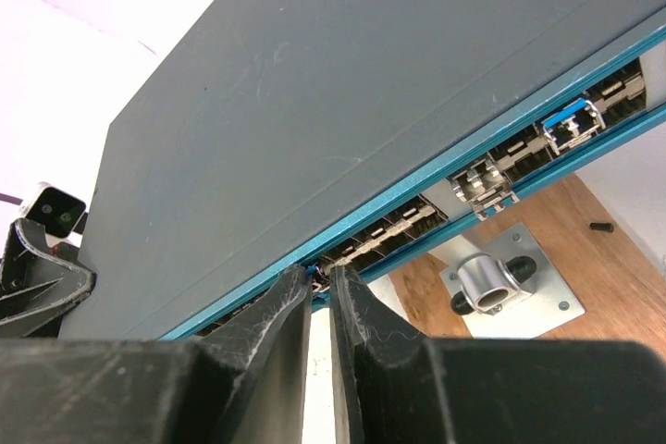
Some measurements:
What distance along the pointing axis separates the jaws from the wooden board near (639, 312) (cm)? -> It's 6.8 centimeters.
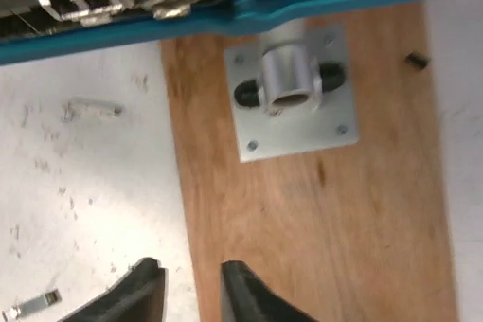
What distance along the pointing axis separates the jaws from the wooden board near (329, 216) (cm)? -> It's 14.7 centimeters.
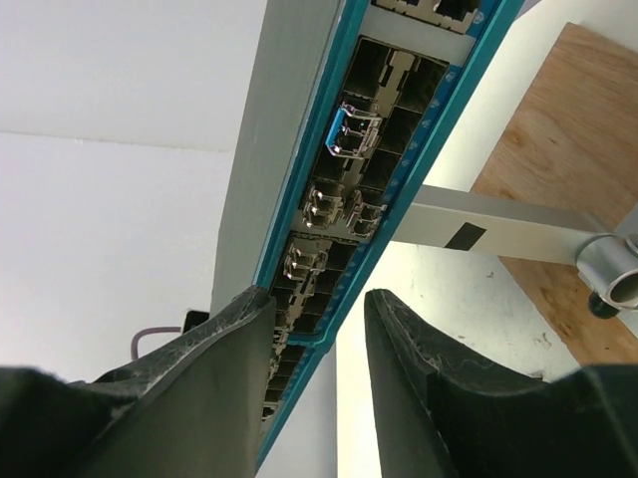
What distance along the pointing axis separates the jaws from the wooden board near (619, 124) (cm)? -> It's 21.4 centimeters.
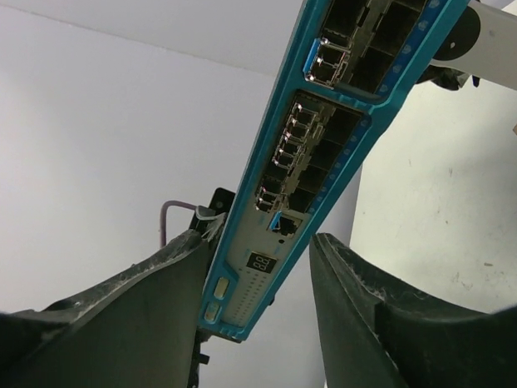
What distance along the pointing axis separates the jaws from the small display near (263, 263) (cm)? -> It's 2.1 centimeters.
